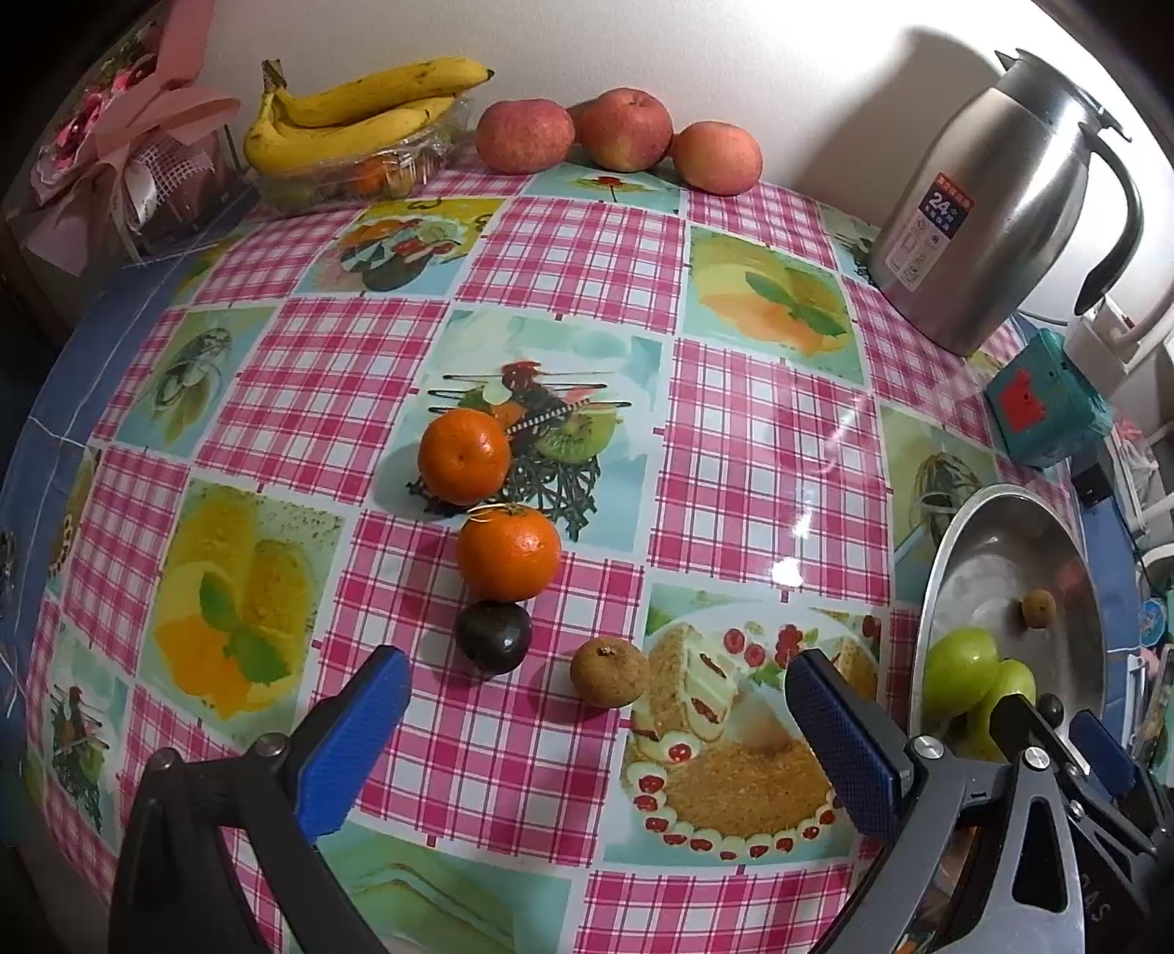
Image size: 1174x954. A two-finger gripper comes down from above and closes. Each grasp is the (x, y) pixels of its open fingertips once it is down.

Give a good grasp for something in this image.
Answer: [[436, 591], [586, 598]]

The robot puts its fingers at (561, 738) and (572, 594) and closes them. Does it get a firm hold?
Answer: No

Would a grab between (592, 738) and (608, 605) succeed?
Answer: Yes

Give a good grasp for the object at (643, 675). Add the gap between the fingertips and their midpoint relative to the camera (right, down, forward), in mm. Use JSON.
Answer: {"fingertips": [[600, 609], [610, 735]], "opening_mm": 47, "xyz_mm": [4, 56, 155]}

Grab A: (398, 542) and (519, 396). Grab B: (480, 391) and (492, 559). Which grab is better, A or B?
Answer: A

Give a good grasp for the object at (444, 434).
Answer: [[404, 498], [533, 443]]

